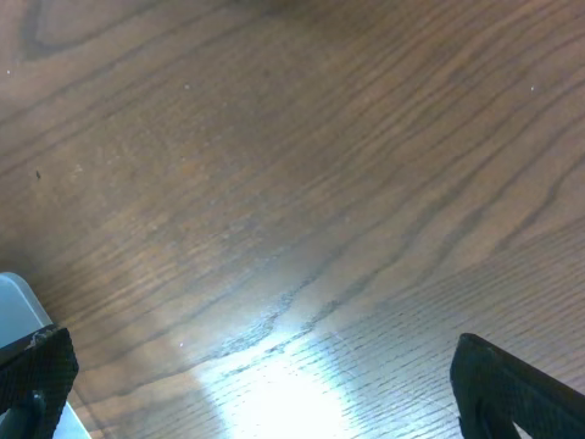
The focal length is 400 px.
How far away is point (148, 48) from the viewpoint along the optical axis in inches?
9.51

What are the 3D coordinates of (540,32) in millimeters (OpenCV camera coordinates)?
(140, -106, 235)

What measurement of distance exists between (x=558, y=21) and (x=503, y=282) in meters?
0.153

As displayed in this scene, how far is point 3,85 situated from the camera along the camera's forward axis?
0.247 meters

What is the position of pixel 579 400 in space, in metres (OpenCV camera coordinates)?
(0.045, 0.029, 0.067)

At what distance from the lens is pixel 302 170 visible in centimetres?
24.9

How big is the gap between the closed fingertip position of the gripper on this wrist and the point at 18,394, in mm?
50

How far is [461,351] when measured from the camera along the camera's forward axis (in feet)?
0.311

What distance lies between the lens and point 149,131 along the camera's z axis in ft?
0.814

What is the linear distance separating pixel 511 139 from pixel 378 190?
0.081 meters

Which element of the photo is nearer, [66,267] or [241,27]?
[241,27]

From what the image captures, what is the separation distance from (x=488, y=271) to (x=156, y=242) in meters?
0.211

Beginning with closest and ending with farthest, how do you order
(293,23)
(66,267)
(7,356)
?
1. (7,356)
2. (293,23)
3. (66,267)

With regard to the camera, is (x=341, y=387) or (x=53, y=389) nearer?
(x=53, y=389)

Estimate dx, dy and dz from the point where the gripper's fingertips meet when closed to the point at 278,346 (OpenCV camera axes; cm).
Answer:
(-0.1, 5.1, 17.0)

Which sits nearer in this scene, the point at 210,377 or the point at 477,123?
the point at 477,123

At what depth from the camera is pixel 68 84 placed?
24.6 cm

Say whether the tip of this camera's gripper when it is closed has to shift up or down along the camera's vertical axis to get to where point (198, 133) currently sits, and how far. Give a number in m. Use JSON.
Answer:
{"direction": "up", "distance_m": 0.089}

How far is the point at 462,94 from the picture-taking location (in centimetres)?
24.1

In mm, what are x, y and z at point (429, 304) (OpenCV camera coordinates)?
(86, 53, 257)

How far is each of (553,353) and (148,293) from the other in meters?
0.262

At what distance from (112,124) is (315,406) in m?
0.231

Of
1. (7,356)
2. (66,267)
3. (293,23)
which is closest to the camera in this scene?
(7,356)

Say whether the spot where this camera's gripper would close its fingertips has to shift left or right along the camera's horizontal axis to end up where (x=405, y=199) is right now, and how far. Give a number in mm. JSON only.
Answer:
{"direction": "right", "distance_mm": 77}

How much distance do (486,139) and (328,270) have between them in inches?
4.81

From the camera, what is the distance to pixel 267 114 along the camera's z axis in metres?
0.245

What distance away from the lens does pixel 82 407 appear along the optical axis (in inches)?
10.86
